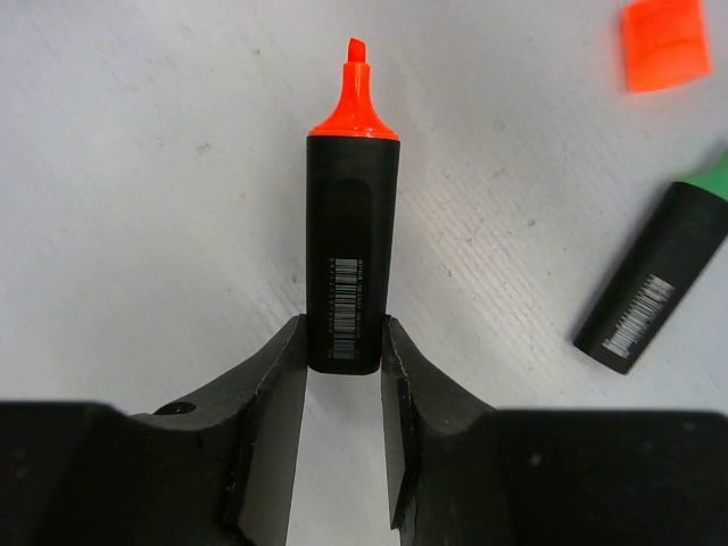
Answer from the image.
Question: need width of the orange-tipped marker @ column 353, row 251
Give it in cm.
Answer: roughly 2.6 centimetres

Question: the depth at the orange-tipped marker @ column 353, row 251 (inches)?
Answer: roughly 5.1 inches

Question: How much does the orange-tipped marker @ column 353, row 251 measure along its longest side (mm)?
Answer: roughly 99 millimetres

